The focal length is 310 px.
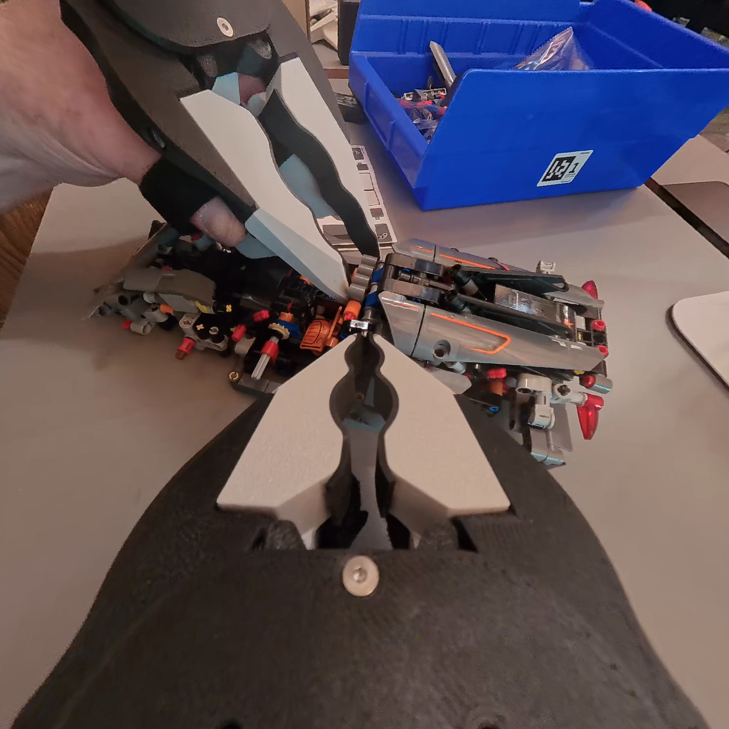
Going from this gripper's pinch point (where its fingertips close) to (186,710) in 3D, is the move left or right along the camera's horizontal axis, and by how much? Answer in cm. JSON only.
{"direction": "left", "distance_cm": 2.2}

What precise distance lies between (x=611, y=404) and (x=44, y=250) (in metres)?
0.41

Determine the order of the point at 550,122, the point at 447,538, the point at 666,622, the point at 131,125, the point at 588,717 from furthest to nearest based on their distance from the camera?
the point at 550,122 → the point at 666,622 → the point at 131,125 → the point at 447,538 → the point at 588,717

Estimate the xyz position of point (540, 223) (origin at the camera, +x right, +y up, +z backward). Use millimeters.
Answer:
(167, 134, -290)

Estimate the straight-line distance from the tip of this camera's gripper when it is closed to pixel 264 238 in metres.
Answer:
0.06

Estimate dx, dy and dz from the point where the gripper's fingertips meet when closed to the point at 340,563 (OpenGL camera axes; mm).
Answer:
(-5, -48, 101)

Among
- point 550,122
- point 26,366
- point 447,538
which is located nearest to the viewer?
point 447,538

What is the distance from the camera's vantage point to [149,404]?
173mm

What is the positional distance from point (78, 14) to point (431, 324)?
0.15 meters

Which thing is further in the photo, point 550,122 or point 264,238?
point 550,122

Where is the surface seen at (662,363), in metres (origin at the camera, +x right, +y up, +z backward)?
(0.214, 0.000, -0.220)

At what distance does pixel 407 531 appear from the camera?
152 mm

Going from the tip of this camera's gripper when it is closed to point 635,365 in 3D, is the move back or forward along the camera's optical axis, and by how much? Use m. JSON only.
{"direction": "forward", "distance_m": 0.065}

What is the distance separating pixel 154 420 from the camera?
6.64 inches

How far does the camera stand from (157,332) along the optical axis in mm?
196

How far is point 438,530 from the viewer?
59 millimetres

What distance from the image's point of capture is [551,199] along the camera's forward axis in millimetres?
311

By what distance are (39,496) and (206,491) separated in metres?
0.15

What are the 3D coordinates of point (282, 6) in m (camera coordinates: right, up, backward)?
(-0.037, 0.159, -0.136)

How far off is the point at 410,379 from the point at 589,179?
0.35 metres

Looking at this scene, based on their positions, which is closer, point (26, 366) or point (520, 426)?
point (520, 426)

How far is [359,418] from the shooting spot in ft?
0.54

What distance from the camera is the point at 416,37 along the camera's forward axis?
0.32m

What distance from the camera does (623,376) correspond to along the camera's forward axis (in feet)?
0.69

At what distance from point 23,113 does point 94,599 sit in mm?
202

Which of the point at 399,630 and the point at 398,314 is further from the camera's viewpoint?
the point at 398,314

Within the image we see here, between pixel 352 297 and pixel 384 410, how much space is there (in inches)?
2.96
